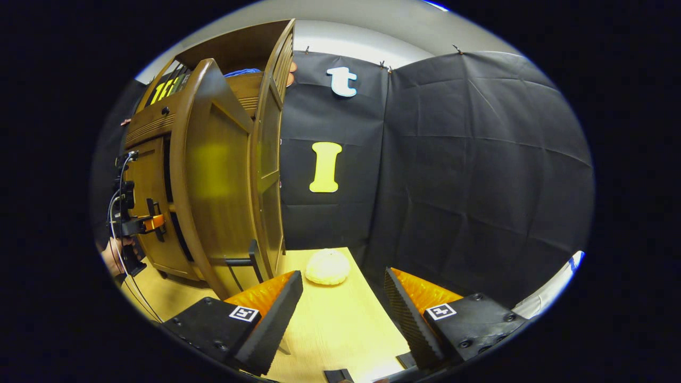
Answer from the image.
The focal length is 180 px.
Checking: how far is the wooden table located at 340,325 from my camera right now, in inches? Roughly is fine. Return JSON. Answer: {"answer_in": 15}
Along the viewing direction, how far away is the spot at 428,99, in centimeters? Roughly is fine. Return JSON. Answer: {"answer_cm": 72}
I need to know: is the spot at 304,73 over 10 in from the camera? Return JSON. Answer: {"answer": true}
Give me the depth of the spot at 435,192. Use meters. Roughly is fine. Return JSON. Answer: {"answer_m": 0.75}
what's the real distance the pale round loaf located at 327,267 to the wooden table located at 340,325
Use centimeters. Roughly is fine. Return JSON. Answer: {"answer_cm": 26}
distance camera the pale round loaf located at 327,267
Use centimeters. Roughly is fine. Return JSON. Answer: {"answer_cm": 59}
